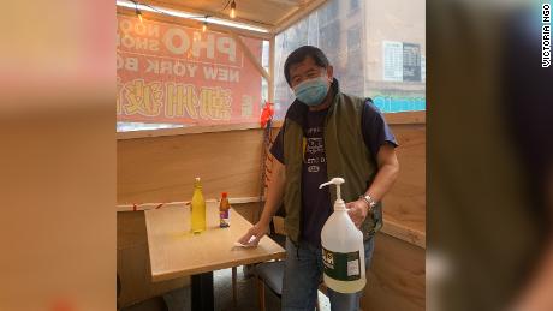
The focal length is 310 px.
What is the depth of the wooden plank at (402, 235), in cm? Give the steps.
Edges: (382, 225), (425, 240)
Physical size ≈ 23.5 cm
Apparent size = √((425 − 382)² + (240 − 225)²) = 46 px
Depth = focal length × physical size ÷ apparent size = 310 × 23.5 ÷ 46 = 158.4 cm
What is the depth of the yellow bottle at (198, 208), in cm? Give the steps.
Edges: (198, 176), (197, 233)
Physical size ≈ 27.9 cm
Apparent size = √((198 − 197)² + (233 − 176)²) = 57 px
Depth = focal length × physical size ÷ apparent size = 310 × 27.9 ÷ 57 = 151.7 cm
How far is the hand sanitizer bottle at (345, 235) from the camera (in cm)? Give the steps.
Edges: (338, 176), (345, 293)
Physical size ≈ 30.4 cm
Apparent size = √((345 − 338)² + (293 − 176)²) = 117 px
Depth = focal length × physical size ÷ apparent size = 310 × 30.4 ÷ 117 = 80.5 cm
